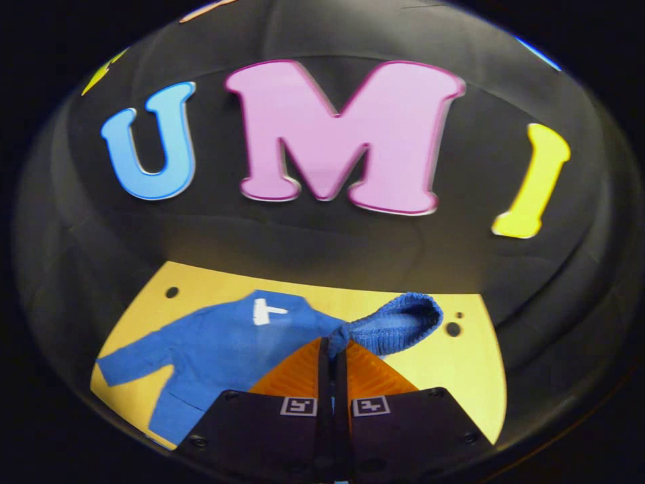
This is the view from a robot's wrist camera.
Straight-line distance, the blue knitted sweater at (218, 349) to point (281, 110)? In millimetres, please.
570 millimetres
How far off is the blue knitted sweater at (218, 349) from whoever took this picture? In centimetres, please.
41.0 centimetres
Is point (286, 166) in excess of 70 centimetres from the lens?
no
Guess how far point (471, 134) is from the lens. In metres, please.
0.242 metres
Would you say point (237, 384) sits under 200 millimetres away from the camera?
no
